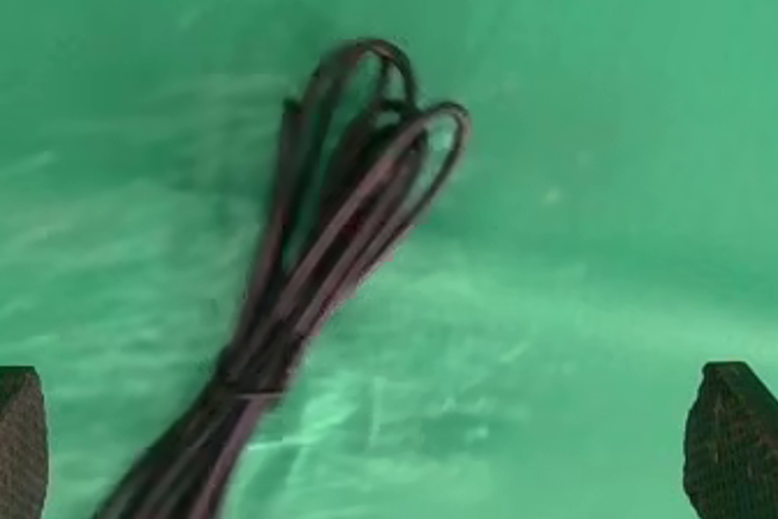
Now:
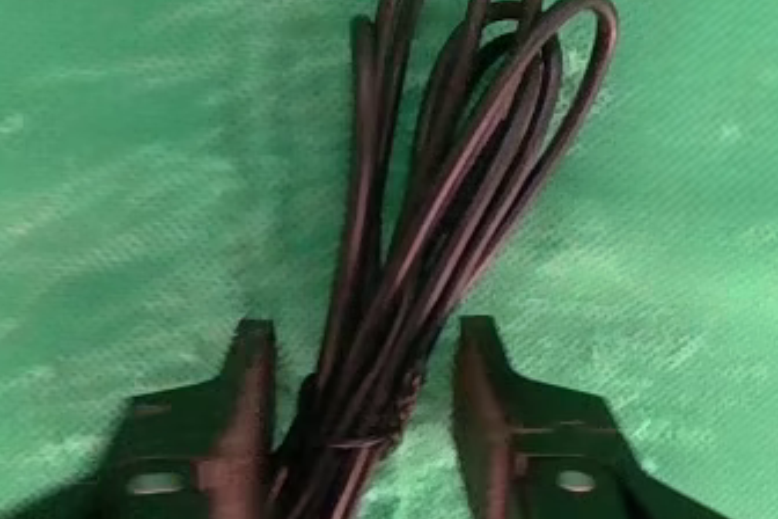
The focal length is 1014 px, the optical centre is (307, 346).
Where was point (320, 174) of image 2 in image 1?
[260, 208]
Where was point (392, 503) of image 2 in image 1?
[296, 449]
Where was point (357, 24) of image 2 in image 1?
[288, 104]
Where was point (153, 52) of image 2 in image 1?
[146, 113]
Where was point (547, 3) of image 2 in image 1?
[420, 105]
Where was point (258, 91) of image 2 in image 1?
[216, 146]
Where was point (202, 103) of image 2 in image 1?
[179, 151]
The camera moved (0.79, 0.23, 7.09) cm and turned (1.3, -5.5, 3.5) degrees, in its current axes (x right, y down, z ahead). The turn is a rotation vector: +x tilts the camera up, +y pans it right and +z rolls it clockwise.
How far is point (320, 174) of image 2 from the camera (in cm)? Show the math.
Same point in image 1: (260, 208)
Lens distortion: small
Corrected for the turn = (260, 208) rotated by (-1.3, 5.5, -3.5) degrees = (350, 232)
Shift in y = 232 - 174 = 58 px
Pixels from centre = 232 - 346 = -114 px
Depth = (focal length * move down - pixels from centre * move ahead) / shift = (1014 * 0.23 - (-114) * 7.09) / 58 = (233.22 - (-808.26)) / 58 = 1041.48 / 58 = 18.0 cm
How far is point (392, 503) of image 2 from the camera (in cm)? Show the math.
Same point in image 1: (296, 449)
Lens distortion: small
Corrected for the turn = (296, 449) rotated by (-1.3, 5.5, -3.5) degrees = (401, 470)
Shift in y = 470 - 503 = -33 px
Pixels from centre = 470 - 346 = 124 px
Depth = (focal length * move down - pixels from centre * move ahead) / shift = (1014 * 0.23 - 124 * 7.09) / (-33) = (233.22 - 879.16) / (-33) = -645.94 / (-33) = 19.6 cm
